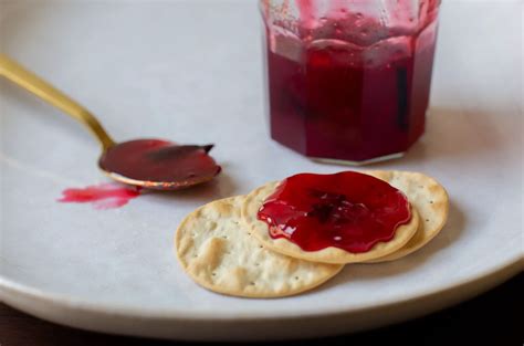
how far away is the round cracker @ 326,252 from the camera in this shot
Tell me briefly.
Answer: It's roughly 485 mm from the lens.
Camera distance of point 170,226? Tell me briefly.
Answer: Approximately 529 mm.
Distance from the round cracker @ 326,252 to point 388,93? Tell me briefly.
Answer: 97 mm or so.
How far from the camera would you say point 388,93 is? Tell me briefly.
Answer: Around 553 mm.
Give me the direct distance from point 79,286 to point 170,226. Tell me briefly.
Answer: roughly 52 mm
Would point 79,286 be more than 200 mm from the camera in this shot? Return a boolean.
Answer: true
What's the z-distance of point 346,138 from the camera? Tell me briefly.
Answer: Its depth is about 561 mm.
